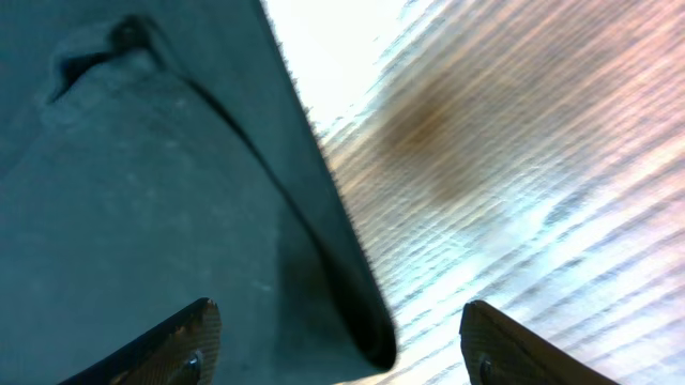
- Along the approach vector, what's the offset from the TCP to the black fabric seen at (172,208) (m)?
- 0.057 m
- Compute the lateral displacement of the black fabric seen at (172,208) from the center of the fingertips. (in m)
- 0.070 m to the left
